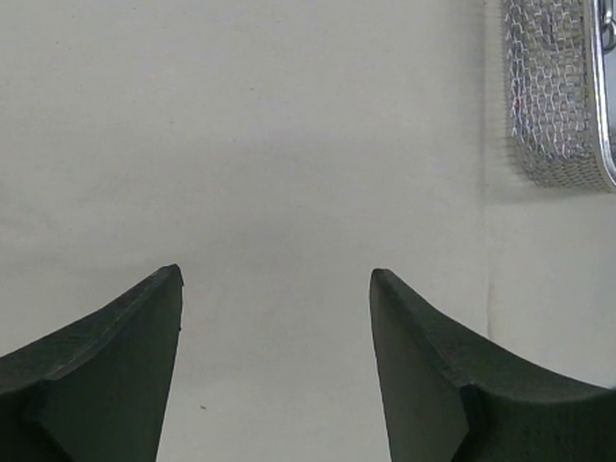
est. distance point (x=320, y=222) to point (x=551, y=57) (cm) ... 13.6
point (x=404, y=290) distance from viewpoint (cm) ... 12.8
depth at point (x=109, y=246) (cm) ... 23.5
